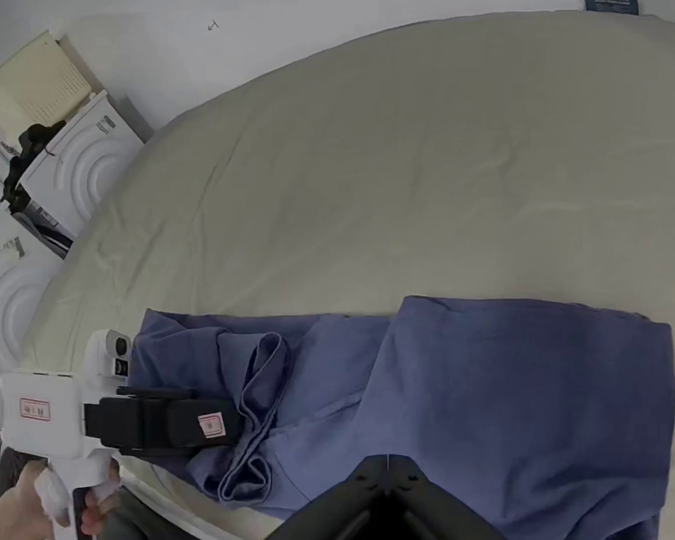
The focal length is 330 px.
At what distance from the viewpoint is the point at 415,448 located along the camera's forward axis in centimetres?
17.2

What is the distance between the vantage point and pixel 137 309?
435mm

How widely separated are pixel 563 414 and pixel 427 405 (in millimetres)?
83

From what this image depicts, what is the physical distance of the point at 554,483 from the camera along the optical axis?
12.5 cm

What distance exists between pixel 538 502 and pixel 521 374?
0.078m

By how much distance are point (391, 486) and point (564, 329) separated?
0.548ft

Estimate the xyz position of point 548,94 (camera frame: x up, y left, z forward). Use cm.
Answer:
(23.7, -25.7, 33.0)

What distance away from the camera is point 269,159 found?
497mm

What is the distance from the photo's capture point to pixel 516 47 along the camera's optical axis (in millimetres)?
460

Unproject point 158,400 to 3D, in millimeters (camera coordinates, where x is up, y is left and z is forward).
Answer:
(-92, 139, 216)

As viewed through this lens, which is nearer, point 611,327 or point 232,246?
point 611,327

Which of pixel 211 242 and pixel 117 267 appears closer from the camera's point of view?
pixel 211 242

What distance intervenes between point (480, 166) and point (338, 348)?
22.3 cm

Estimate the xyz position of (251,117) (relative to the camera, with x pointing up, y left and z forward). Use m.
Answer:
(0.350, 0.204, 0.701)

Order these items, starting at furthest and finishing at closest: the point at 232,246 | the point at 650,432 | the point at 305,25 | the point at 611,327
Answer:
the point at 305,25 > the point at 232,246 > the point at 611,327 > the point at 650,432

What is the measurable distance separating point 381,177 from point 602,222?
22.5 cm

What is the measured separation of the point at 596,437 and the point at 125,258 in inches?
28.19

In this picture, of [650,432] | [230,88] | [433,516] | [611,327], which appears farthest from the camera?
[230,88]

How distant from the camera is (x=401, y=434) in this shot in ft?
0.596

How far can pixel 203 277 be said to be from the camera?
392 mm

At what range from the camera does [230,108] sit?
2.858 feet

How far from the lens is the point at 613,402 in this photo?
135 millimetres

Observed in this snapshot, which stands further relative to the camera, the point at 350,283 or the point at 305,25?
the point at 305,25
